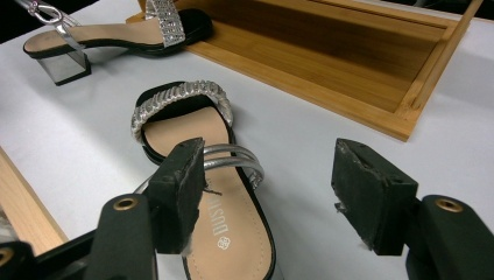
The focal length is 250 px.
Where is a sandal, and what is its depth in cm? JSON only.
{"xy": [156, 37], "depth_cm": 35.8}
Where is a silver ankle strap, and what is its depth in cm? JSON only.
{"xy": [61, 20], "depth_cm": 33.6}
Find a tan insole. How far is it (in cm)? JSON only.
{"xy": [231, 253], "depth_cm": 14.0}
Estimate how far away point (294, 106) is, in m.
0.277
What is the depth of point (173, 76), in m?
0.336
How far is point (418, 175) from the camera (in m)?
0.212
